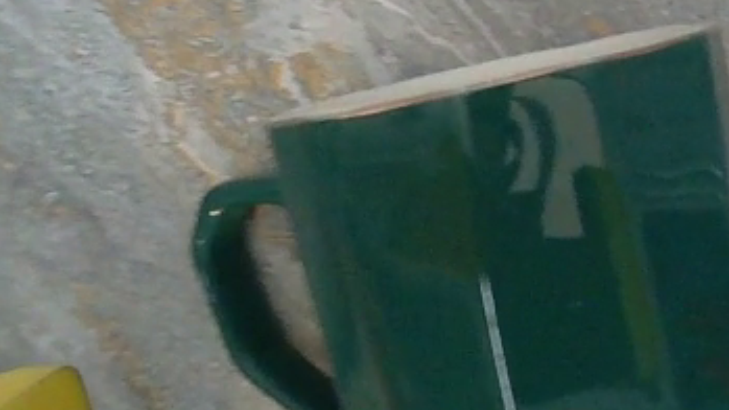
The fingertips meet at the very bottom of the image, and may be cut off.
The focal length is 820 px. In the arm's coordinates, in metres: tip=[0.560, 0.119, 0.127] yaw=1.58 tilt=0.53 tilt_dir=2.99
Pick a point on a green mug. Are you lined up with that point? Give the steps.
Green mug: pixel (521, 226)
Where the gripper would land: (479, 355)
Offset right in the picture ~ 0.006 m
Offset up in the picture ~ 0.018 m
Picture right, in the arm's axes = (cos(yaw), sin(yaw)) = (cos(1.58), sin(1.58)) = (-0.009, 1.000)
Picture up, in the arm's axes = (-sin(yaw), cos(yaw)) = (-1.000, -0.009)
Move = offset right * picture right + offset up * picture up = 0.006 * (-0.009, 1.000) + 0.018 * (-1.000, -0.009) = (-0.018, 0.006) m
New position = tip + move = (0.560, 0.119) + (-0.018, 0.006) = (0.542, 0.125) m
Distance to move = sqrt((-0.018)**2 + 0.006**2) = 0.019 m
Lined up (within 0.02 m)? 0.019 < 0.02, so yes
